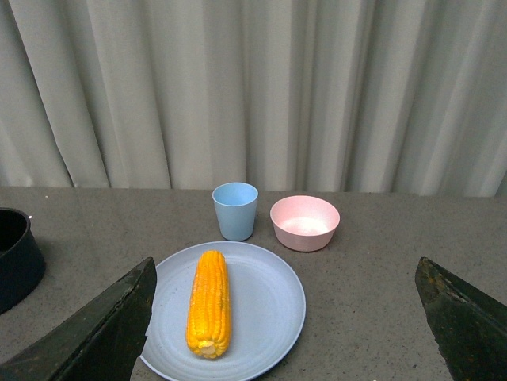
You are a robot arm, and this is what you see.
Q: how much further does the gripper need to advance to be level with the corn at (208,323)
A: 15.6 centimetres
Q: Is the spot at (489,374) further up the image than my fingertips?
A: no
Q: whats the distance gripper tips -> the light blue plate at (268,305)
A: 35.0 centimetres
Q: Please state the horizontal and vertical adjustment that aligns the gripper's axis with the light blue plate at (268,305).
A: right: 1.1 centimetres and down: 27.4 centimetres
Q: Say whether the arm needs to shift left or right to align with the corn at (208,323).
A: left
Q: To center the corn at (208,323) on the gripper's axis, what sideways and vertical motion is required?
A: left: 5.9 centimetres and down: 23.1 centimetres
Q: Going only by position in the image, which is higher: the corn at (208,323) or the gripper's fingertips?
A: the gripper's fingertips
